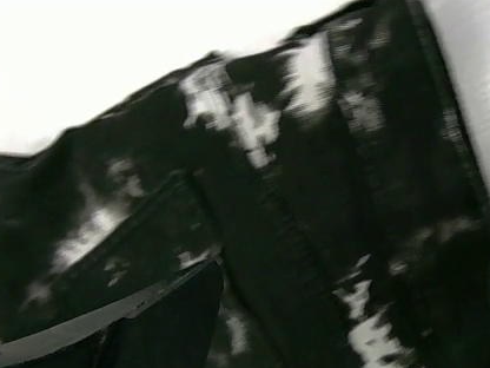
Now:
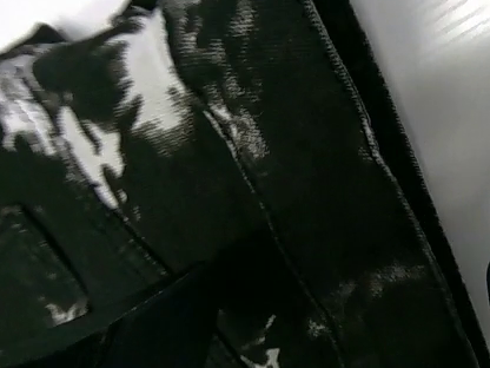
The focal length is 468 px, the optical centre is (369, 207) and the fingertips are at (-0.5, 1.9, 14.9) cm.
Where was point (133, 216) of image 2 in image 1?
[275, 172]
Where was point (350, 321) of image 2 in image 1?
[425, 259]
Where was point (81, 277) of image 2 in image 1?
[220, 225]
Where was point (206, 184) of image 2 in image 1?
[328, 152]
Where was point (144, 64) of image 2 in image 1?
[304, 66]
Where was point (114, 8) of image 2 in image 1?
[282, 36]
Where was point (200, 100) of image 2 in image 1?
[339, 91]
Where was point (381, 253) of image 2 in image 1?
[451, 208]
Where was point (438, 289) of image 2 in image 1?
out of view
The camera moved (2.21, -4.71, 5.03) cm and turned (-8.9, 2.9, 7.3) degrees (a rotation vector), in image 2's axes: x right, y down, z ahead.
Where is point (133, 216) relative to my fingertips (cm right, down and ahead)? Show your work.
In image 1: (275, 172)
Lens distortion: small
Without the rotation = (275, 172) rotated by (8.9, -2.9, -7.3) degrees = (239, 111)
Parallax in x = 239 - 133 = 106 px
Pixels from centre = 239 - 369 = -130 px
Depth = (focal length × move right - pixels from centre × move ahead) / parallax = (468 × 2.21 - (-130) × 5.03) / 106 = (1034.28 - (-653.9)) / 106 = 1688.18 / 106 = 15.9 cm
Right of the camera = (x - centre x) × depth / focal length = (133 - 369) × 15.9 / 468 = -8.0 cm
Down from the camera = (y - centre y) × depth / focal length = (216 - 207) × 15.9 / 468 = 0.3 cm
From the fingertips = (right, down, depth) - fingertips = (-8.0, 0.3, 15.9) - (-0.5, 1.9, 14.9) = (-7.5, -1.6, 1.0) cm
Between the fingers? no
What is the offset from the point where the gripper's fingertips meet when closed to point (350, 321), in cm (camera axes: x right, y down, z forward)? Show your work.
In image 1: (425, 259)
Lens distortion: small
Without the rotation = (425, 259) rotated by (8.9, -2.9, -7.3) degrees = (402, 180)
Parallax in y = 180 - 321 = -141 px
Pixels from centre = 180 - 207 = -27 px
Depth = (focal length × move down - pixels from centre × move ahead) / parallax = (468 × (-4.71) - (-27) × 5.03) / (-141) = (-2204.28 - (-135.81)) / (-141) = -2068.47 / (-141) = 14.7 cm
Right of the camera = (x - centre x) × depth / focal length = (350 - 369) × 14.7 / 468 = -0.6 cm
Down from the camera = (y - centre y) × depth / focal length = (321 - 207) × 14.7 / 468 = 3.6 cm
From the fingertips = (right, down, depth) - fingertips = (-0.6, 3.6, 14.7) - (-0.5, 1.9, 14.9) = (-0.1, 1.7, -0.2) cm
Between the fingers? yes
